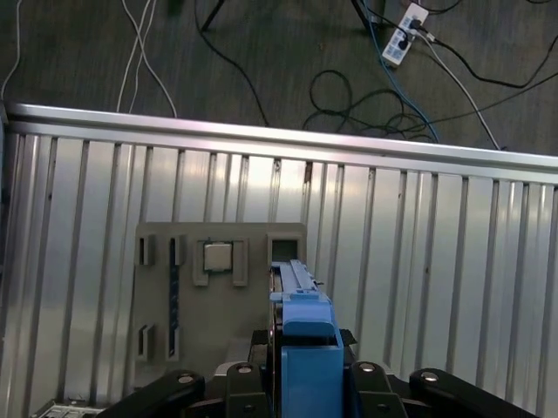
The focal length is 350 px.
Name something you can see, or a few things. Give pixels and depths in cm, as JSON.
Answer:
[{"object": "bench", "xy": [418, 261], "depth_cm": 43.4}, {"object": "grey fixture plate", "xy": [218, 327], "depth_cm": 41.8}, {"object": "disk", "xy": [305, 334], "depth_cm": 12.0}]

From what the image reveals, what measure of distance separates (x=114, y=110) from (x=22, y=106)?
36.74 inches

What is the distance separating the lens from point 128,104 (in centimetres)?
127.9

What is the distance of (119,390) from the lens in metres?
0.422

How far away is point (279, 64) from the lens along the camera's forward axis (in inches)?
50.53

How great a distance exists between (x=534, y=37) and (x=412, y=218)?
1.377 m

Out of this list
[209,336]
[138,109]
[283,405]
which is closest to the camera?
[283,405]

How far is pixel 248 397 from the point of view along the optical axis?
94mm

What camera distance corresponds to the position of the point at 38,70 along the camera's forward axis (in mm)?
1282

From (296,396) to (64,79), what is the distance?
4.998ft

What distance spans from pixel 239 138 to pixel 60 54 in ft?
4.095

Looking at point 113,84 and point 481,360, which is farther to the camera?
point 113,84

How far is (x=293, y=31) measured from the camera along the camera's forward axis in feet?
4.216

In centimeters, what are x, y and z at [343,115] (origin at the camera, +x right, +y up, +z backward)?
(24.9, 36.3, -128.5)

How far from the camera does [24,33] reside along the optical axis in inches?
50.57

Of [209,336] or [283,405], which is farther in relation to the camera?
[209,336]

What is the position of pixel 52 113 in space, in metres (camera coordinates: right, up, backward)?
(-0.280, 0.124, -0.427)

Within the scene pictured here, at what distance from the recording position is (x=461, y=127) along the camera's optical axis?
4.246 feet
